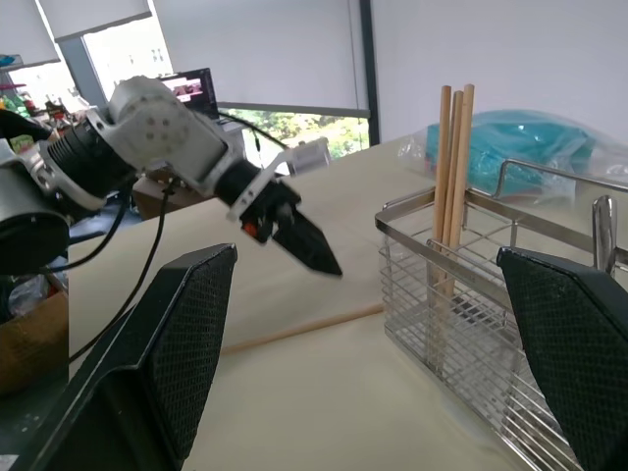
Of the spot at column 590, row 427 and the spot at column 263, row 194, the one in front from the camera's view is the spot at column 590, row 427.
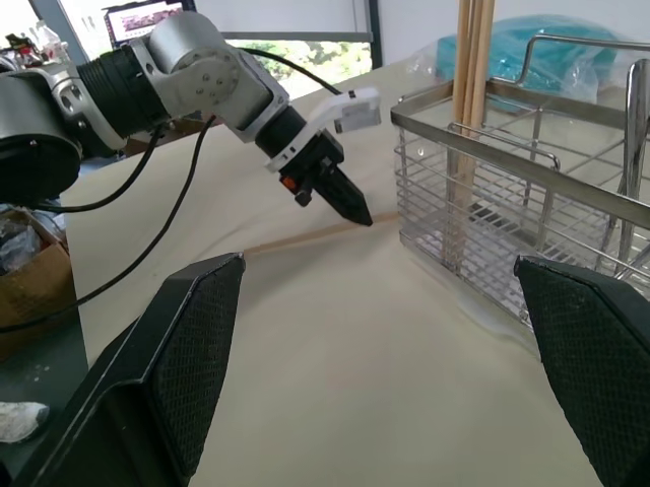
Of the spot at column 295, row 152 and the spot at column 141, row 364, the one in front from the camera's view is the spot at column 141, row 364.
